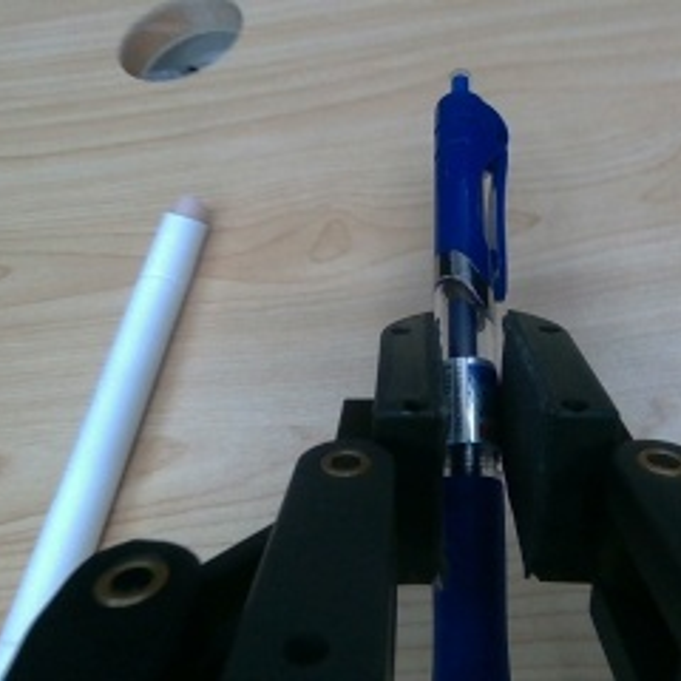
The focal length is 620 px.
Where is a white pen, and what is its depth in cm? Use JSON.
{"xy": [75, 517], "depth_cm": 14.0}
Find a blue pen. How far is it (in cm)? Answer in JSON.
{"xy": [469, 126], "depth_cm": 13.9}
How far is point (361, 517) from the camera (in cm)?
6.3
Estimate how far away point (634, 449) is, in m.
0.074
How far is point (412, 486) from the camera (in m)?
0.078
